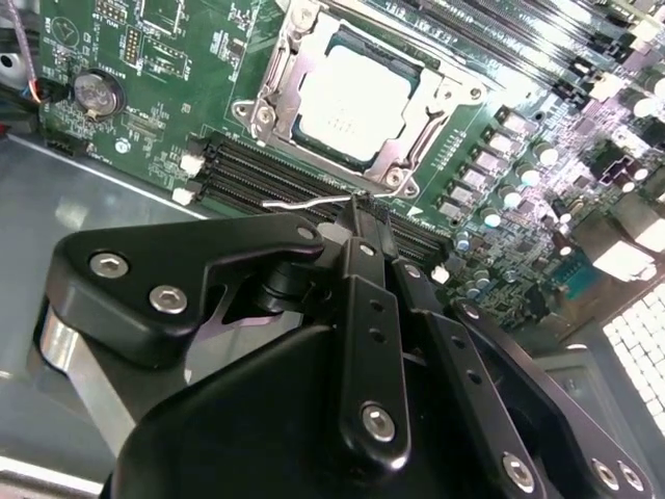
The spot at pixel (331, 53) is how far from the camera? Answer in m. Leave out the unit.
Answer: 0.173
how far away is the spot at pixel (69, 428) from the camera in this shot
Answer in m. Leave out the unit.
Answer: 0.123
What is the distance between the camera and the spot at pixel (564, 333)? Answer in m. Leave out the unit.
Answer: 0.230
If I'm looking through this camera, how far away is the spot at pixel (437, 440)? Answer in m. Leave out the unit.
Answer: 0.075
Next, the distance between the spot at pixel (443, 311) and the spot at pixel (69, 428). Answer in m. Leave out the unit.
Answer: 0.117
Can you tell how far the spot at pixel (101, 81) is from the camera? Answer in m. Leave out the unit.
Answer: 0.191
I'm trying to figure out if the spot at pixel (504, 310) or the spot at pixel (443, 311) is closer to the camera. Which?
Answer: spot at pixel (443, 311)
